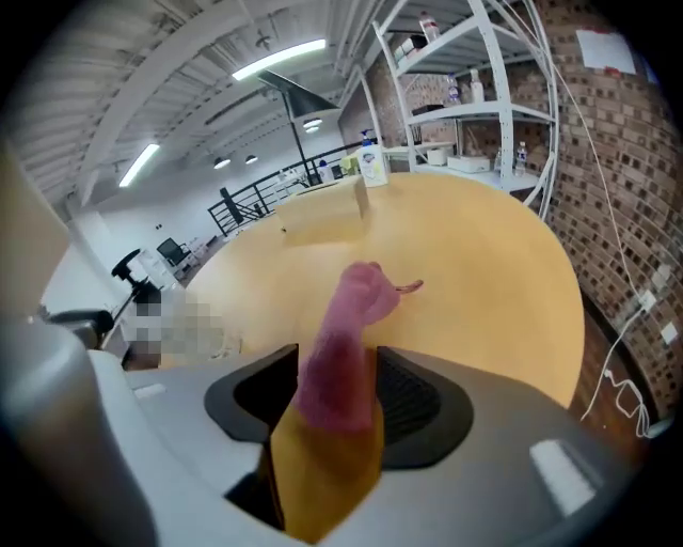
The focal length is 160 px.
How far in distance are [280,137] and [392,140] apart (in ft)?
11.913

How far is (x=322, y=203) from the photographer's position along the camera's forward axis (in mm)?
368

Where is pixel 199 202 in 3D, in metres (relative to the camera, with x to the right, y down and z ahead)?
(-3.928, -1.854, 3.511)

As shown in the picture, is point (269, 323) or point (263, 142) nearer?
point (269, 323)

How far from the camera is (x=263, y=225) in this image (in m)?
0.595

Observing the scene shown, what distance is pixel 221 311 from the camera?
257mm

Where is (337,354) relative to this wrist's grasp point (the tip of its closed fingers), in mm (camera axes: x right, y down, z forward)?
(6, 8, 1)

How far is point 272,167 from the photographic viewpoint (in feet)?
14.127

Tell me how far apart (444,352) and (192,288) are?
1.957ft

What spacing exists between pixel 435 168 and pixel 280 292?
1.383 meters

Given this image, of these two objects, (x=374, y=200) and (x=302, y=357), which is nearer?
(x=302, y=357)

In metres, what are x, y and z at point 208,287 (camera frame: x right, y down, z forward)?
(-0.336, 0.051, 0.350)

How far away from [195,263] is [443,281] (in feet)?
15.810

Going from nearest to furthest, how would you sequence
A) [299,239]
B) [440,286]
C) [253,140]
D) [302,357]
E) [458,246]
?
[302,357]
[440,286]
[458,246]
[299,239]
[253,140]

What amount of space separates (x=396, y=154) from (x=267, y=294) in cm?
201.9

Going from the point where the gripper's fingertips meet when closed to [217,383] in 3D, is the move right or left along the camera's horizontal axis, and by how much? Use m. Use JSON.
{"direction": "left", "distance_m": 0.037}

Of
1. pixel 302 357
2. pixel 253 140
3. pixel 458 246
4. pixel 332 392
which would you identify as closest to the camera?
pixel 332 392

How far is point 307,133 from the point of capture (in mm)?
4327

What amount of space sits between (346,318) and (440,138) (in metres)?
2.218

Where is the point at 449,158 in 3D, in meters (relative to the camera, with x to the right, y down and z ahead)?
(0.790, -0.780, 0.881)

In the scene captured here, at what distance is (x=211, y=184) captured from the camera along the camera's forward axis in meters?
3.683

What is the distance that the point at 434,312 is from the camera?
0.142 meters

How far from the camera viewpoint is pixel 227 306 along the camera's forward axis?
0.262 metres

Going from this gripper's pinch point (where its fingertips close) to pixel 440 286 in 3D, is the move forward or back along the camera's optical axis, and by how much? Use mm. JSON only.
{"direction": "forward", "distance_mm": 54}

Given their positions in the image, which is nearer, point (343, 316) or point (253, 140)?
point (343, 316)

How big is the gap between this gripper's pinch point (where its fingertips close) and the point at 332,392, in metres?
0.037

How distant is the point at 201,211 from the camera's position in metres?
3.580
